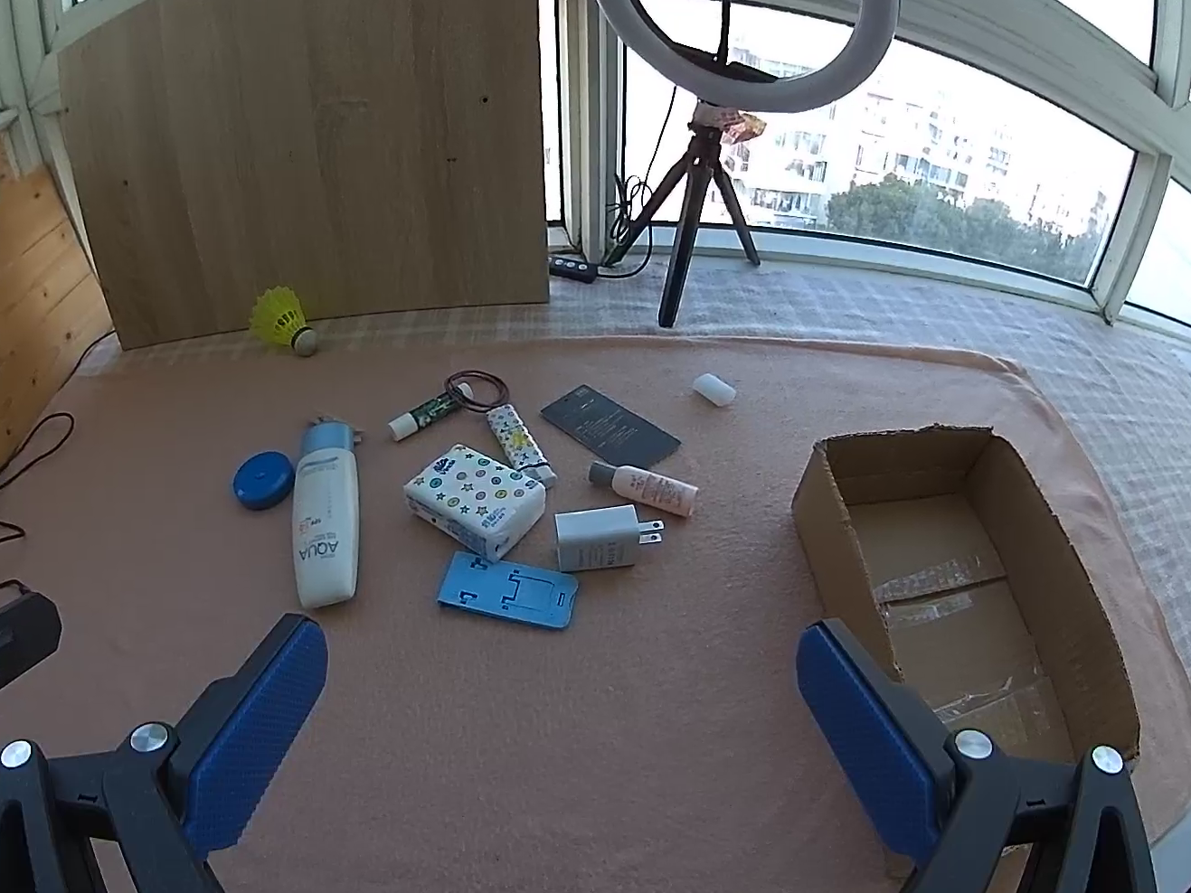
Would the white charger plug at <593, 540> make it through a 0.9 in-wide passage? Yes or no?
no
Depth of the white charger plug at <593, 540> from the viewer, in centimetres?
31.0 cm
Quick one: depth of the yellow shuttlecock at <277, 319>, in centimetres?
48.6 cm
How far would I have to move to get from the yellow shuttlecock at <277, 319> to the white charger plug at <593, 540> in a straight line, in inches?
15.3 in
